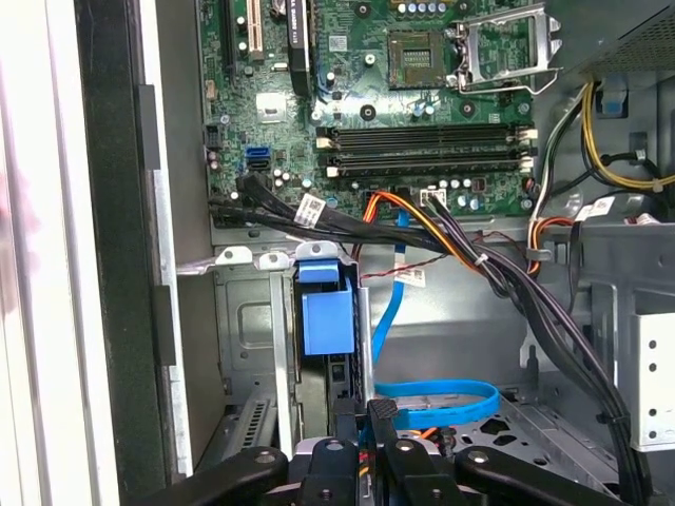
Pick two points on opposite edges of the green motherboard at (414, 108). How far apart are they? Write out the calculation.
Real span ≈ 24.2 cm
Endpoints: (205, 108), (531, 108)
Span in the image = 531 - 205 = 326 px
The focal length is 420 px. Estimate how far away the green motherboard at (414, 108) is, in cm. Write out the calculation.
Depth = focal length * real span / span in the image = 420 * 24.2 / 326 = 31.2 cm
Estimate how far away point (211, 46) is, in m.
0.30
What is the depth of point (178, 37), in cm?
25.5
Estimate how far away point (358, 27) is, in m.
0.31
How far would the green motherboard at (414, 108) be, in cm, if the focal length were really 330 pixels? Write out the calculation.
Depth = focal length * real span / span in the image = 330 * 24.2 / 326 = 24.5 cm
